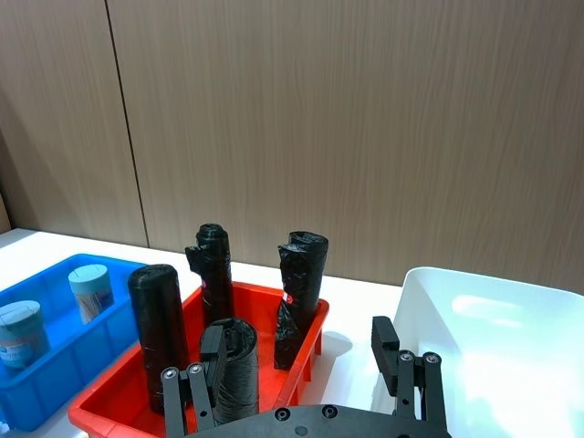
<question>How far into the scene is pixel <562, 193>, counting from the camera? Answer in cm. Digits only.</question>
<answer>49.3</answer>
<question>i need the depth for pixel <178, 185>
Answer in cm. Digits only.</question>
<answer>68.6</answer>
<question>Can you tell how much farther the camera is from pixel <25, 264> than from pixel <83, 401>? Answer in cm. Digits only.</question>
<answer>39.4</answer>
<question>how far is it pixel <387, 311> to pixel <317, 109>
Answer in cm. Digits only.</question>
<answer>33.0</answer>
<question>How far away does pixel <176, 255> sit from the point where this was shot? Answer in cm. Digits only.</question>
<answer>73.8</answer>
